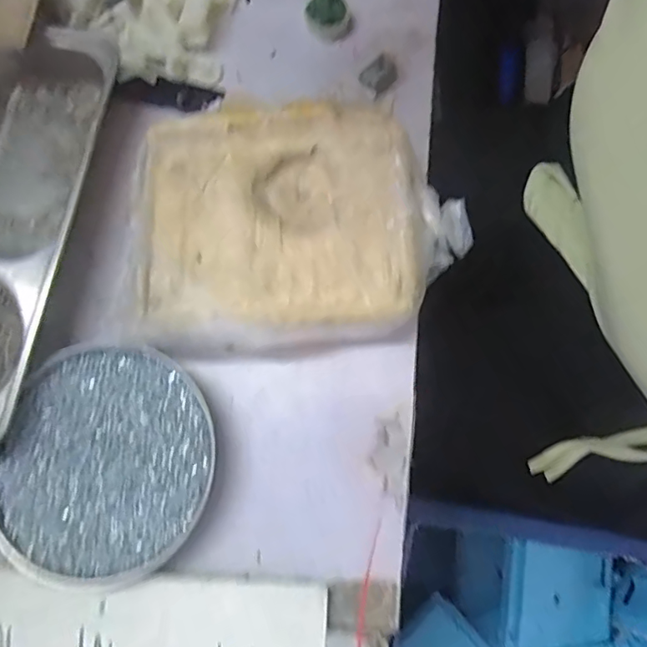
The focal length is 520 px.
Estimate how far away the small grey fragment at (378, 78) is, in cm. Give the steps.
Edge pixels: (395, 60), (365, 90)
Real size ≈ 3.2 cm
Size in pixels = √((395 − 365)² + (90 − 60)²) = 42 px
Depth = focal length × real size ÷ size in pixels = 520 × 3.2 ÷ 42 = 39.6 cm
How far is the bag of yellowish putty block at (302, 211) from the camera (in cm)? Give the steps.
Edge pixels: (132, 226), (469, 226)
Real size ≈ 22.3 cm
Size in pixels = 469 − 132 = 337 px
Depth = focal length × real size ÷ size in pixels = 520 × 22.3 ÷ 337 = 34.4 cm
